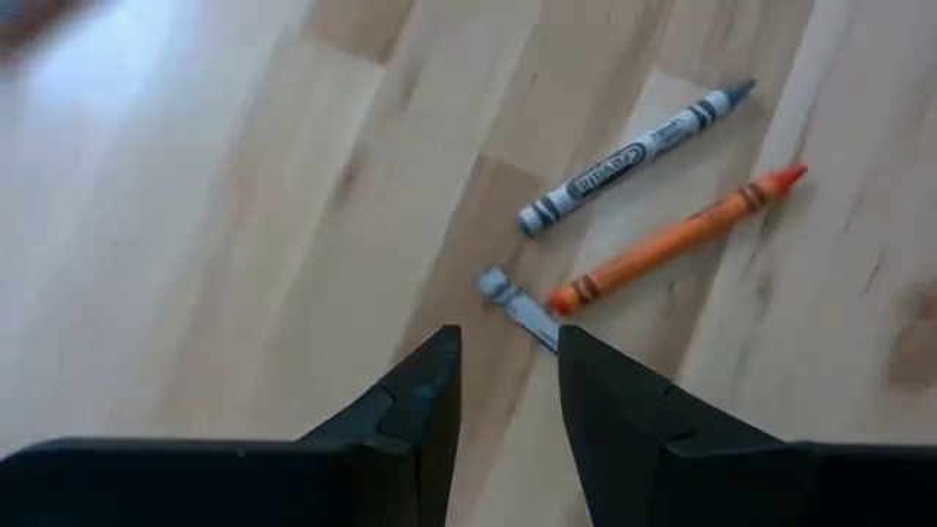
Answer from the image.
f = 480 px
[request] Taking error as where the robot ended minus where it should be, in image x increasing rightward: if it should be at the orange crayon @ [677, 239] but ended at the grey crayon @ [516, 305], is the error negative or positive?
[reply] Negative.
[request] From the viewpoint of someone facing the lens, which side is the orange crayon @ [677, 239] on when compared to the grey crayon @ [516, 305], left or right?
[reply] Left.
